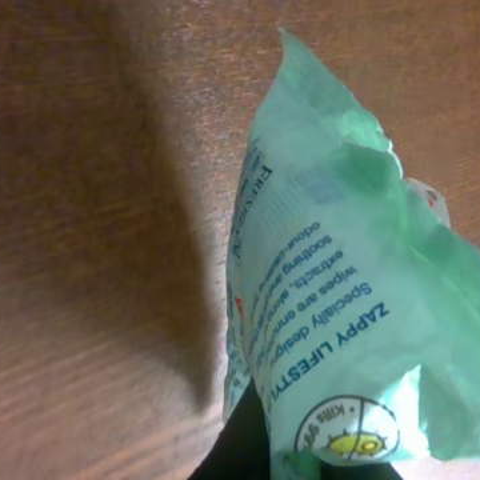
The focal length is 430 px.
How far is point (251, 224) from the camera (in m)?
0.085
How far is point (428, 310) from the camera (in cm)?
6.6
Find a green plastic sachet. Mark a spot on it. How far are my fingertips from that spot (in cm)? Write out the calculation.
Where the fingertips would meet: at (295, 397), depth: about 9.5 cm
Green plastic sachet: at (411, 360), depth: about 6.3 cm
Forward = object depth - fingertip depth = 6.3 - 9.5 = -3.2 cm
Right of the fingertips: about 1.7 cm
Down from the fingertips: about -1.7 cm
Distance = sqrt(forward^2 + right^2 + down^2) = sqrt((-3.2)^2 + 1.7^2 + (-1.7)^2) = 4.0 cm
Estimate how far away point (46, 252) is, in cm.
11.3
